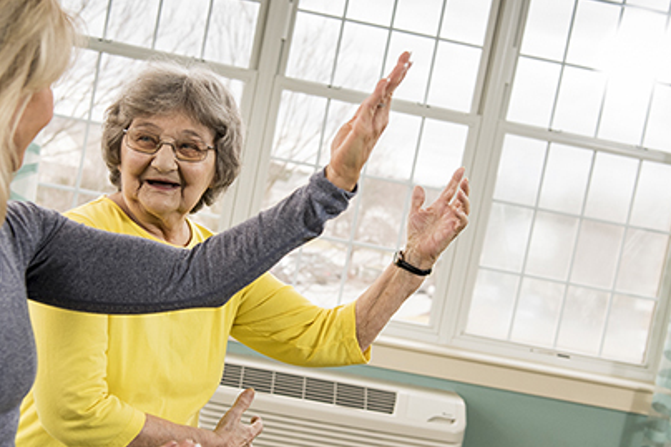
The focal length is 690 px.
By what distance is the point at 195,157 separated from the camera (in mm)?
1291

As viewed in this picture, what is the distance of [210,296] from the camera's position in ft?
3.04

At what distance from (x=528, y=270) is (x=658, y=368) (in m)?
0.78

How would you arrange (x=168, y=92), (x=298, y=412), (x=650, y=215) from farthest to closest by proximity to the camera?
1. (x=650, y=215)
2. (x=298, y=412)
3. (x=168, y=92)

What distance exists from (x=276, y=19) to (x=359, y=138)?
238cm

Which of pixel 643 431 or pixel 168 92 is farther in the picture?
pixel 643 431

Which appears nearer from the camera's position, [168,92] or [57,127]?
[168,92]

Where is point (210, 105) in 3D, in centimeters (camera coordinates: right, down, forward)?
(-23, -22, 130)

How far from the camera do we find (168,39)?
125 inches

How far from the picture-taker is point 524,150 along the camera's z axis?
3.29 metres

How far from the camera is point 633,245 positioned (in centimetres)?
333

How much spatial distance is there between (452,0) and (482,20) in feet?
0.55

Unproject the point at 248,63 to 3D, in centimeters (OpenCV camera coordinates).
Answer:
(-40, -73, 320)

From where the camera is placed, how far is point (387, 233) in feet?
10.7

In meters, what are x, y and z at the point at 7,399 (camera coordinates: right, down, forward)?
(-0.33, 0.17, 0.68)

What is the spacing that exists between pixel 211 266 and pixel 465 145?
250 centimetres

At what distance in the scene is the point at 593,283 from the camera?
3324mm

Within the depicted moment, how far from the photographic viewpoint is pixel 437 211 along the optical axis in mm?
1275

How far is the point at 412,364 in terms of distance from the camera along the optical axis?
3.09 m

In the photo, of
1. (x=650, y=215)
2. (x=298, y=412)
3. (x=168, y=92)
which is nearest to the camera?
(x=168, y=92)

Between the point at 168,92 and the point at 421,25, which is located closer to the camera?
the point at 168,92

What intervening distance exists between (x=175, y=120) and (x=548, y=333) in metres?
2.54

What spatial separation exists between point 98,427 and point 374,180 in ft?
7.77
